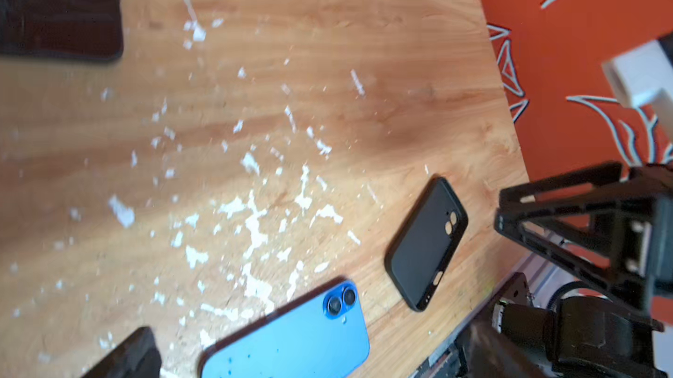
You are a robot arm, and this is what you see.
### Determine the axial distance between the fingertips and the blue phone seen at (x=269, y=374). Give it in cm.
8.4 cm

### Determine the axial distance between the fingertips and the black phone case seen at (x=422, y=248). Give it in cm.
22.1 cm

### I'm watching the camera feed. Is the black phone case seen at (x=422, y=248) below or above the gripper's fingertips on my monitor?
above

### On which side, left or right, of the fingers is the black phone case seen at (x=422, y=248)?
right

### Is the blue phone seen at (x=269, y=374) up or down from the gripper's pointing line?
down

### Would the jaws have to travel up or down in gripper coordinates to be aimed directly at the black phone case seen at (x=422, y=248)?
down

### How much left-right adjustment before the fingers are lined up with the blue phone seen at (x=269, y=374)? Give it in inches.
1.1 in left

